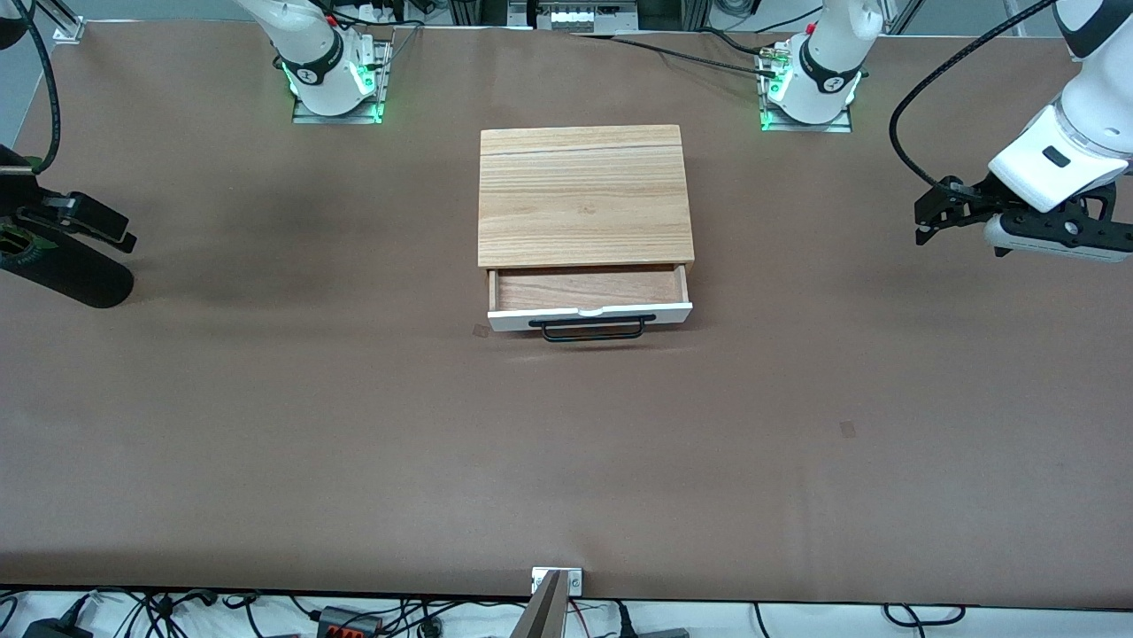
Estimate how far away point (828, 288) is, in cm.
113.6
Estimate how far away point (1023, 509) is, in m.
1.000
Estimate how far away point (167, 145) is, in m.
1.248
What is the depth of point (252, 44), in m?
1.332
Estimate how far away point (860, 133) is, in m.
1.253
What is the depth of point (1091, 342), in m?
1.096
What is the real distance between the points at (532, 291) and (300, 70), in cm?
66.8
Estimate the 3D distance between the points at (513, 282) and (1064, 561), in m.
1.046
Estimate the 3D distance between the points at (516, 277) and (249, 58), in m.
0.887
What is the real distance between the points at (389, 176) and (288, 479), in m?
0.630
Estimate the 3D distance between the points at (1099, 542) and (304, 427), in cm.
139.9
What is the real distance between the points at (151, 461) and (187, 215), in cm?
49.5
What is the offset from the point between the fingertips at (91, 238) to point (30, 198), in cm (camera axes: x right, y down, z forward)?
3.5, -2.3, -11.3
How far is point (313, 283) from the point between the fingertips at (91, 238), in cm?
47.7
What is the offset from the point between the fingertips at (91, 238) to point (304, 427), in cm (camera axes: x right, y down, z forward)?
7.4, 29.0, 38.0
